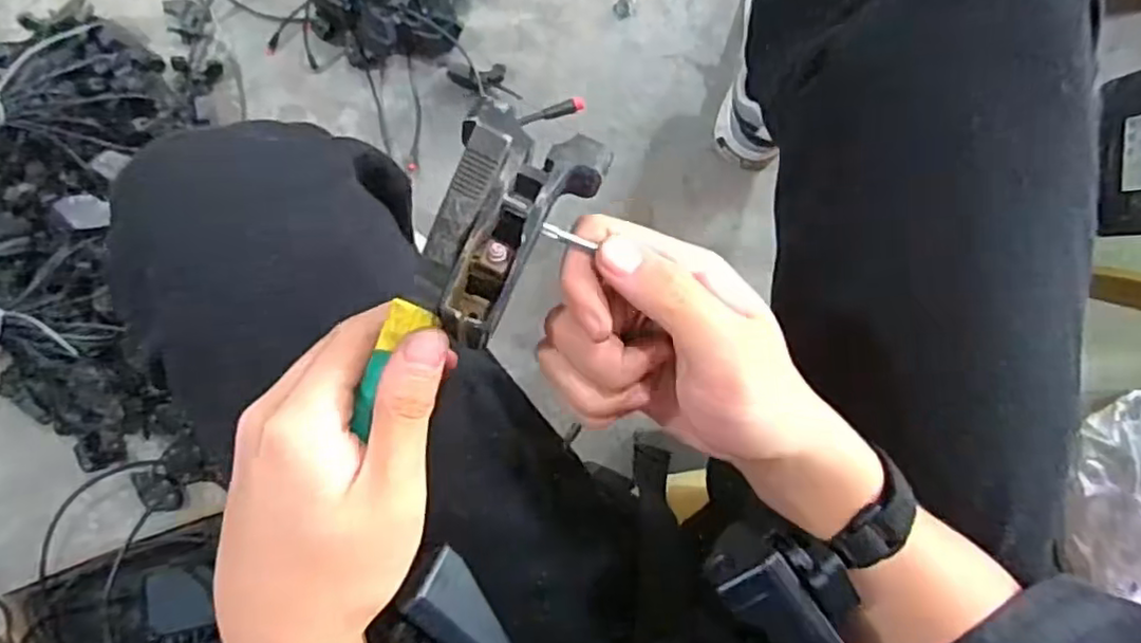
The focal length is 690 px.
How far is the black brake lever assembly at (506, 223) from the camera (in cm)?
22.7
